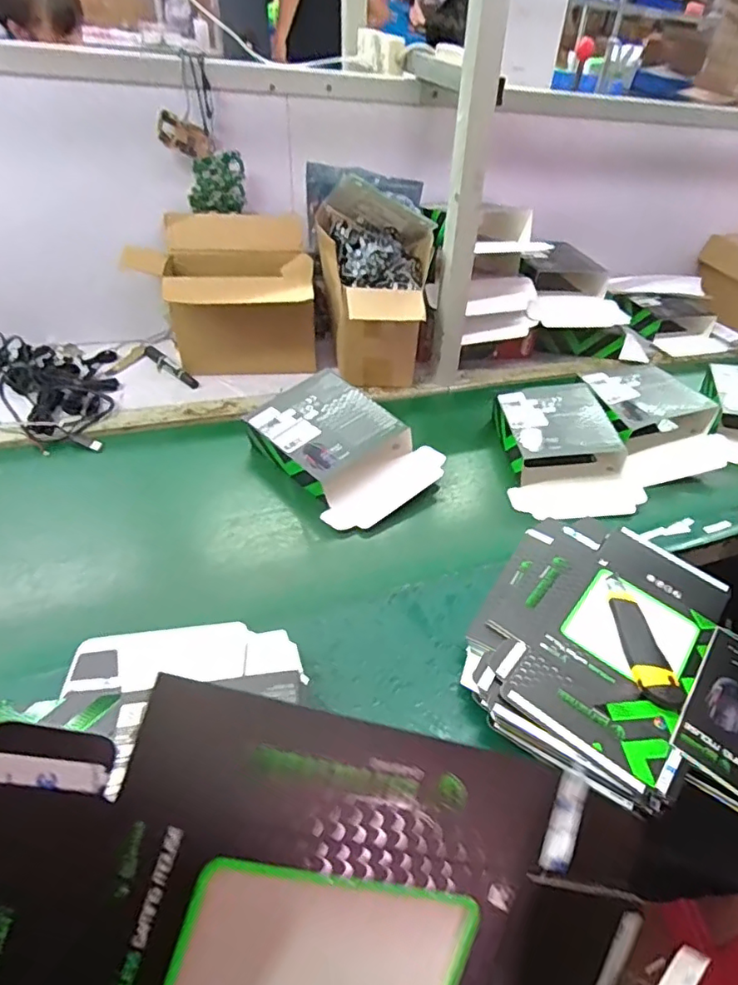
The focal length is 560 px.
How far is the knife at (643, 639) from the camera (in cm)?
61.5
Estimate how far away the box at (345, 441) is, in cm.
81.0
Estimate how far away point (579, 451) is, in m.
0.840
